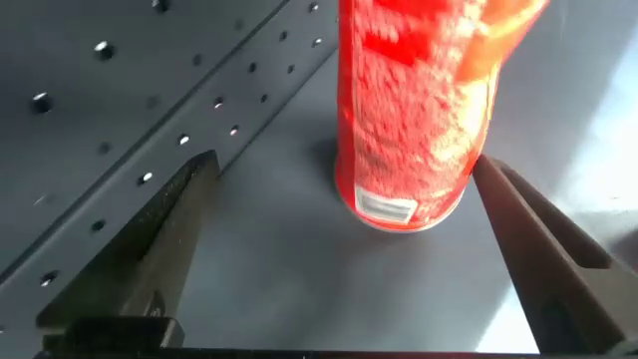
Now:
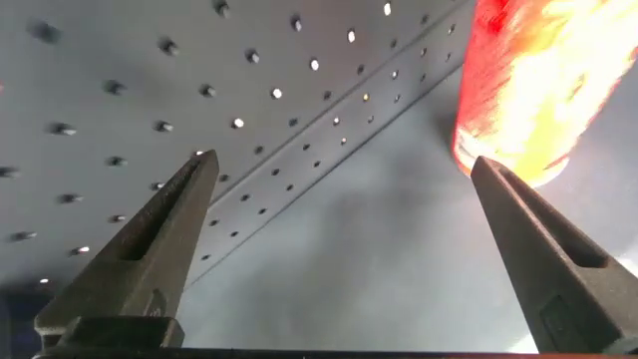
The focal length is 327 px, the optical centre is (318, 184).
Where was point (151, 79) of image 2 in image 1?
out of view
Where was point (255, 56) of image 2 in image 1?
out of view
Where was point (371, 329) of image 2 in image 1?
out of view
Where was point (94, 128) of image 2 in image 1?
out of view
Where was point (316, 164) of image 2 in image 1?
hidden
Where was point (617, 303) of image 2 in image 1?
on the gripper
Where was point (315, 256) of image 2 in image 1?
out of view
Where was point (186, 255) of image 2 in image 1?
on the gripper
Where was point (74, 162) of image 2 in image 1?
out of view
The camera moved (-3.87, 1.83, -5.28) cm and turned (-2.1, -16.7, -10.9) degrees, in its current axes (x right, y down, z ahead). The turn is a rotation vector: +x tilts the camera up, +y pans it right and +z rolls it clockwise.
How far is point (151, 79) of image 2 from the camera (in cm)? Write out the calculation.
Match in image 1: out of view, so can't triangulate
Estimated depth ≈ 12.3 cm
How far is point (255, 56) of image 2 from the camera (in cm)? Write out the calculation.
Match in image 1: out of view, so can't triangulate
Estimated depth ≈ 14.3 cm
